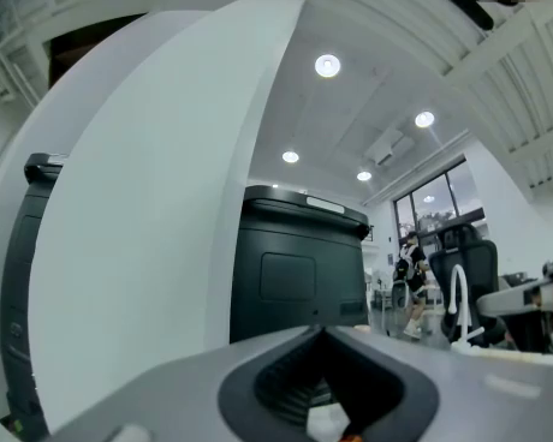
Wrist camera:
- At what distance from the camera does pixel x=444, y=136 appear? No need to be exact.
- approximately 370 cm
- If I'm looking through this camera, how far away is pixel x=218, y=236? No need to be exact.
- approximately 17 cm
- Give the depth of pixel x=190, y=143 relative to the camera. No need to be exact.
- approximately 18 cm
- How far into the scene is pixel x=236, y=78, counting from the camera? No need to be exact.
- approximately 23 cm
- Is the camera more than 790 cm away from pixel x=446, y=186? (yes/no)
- no
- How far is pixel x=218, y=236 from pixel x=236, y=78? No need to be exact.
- approximately 23 cm
